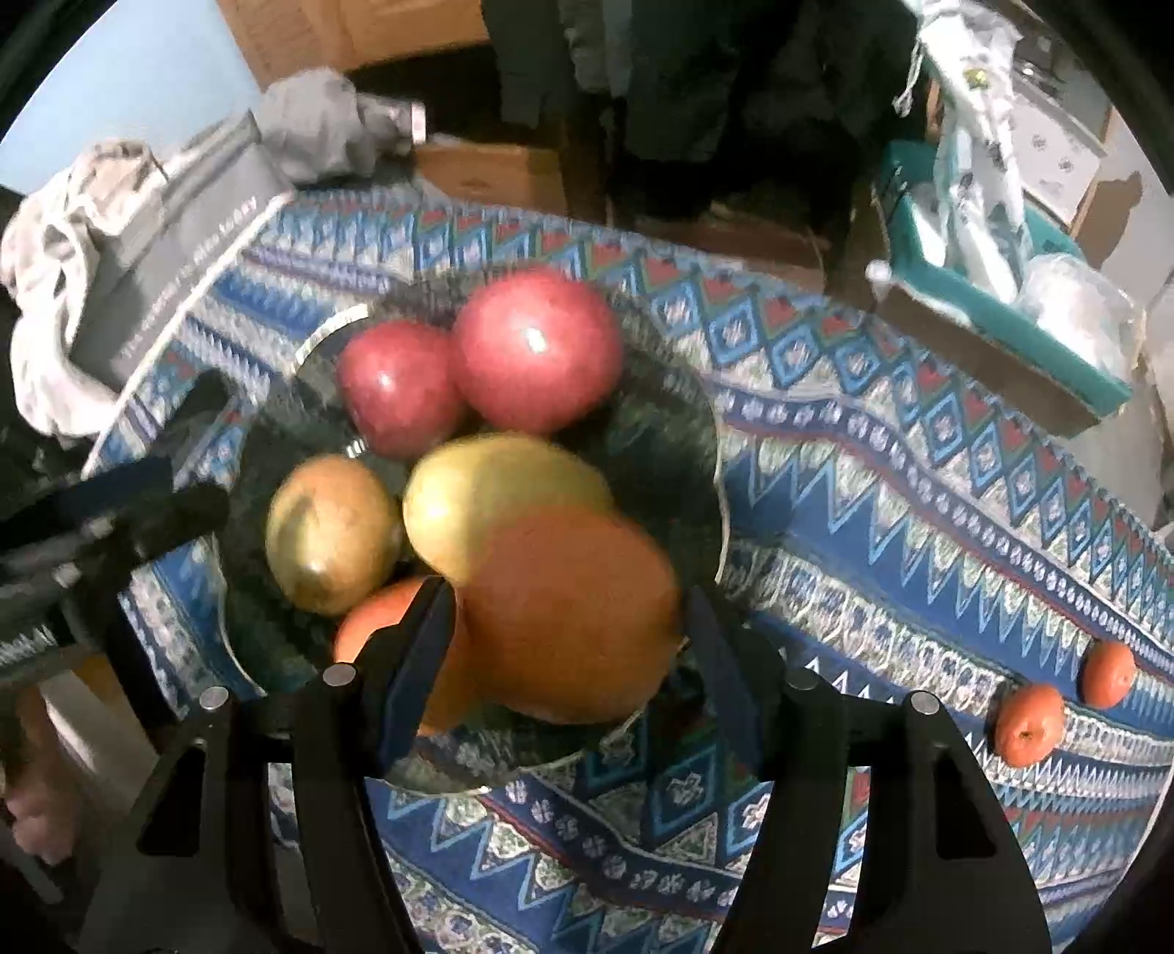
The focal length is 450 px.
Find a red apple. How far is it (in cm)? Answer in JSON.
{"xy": [536, 339], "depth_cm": 16.0}
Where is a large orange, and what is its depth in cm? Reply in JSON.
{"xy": [572, 597], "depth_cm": 10.3}
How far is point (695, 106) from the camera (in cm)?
32.5
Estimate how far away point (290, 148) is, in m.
0.47
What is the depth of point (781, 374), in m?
0.21
